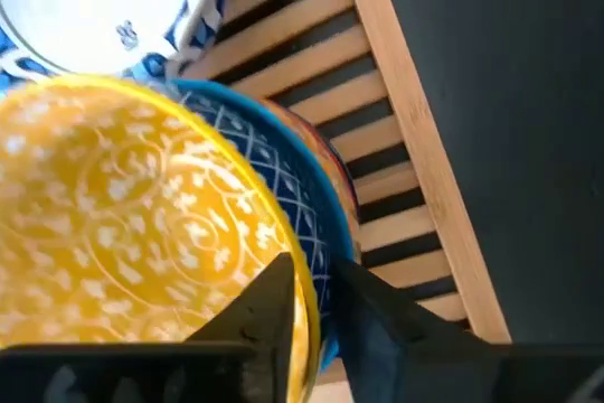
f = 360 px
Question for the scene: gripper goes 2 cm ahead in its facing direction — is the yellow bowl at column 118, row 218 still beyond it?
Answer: Yes.
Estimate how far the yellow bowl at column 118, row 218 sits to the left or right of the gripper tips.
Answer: 7.8 cm left.
